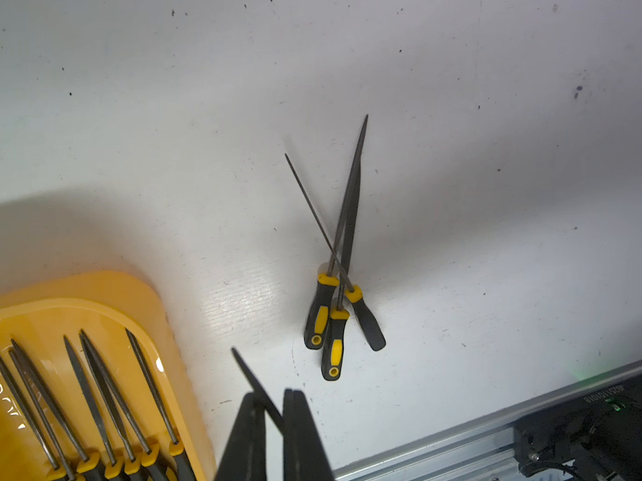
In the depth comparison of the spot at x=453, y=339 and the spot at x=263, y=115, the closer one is the spot at x=263, y=115.
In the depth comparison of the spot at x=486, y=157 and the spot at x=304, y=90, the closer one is the spot at x=304, y=90.
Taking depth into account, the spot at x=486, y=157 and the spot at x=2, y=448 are 17 inches apart.
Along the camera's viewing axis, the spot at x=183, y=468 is 10 inches out.
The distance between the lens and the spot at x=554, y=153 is 11 inches.
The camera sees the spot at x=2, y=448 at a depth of 9 inches.
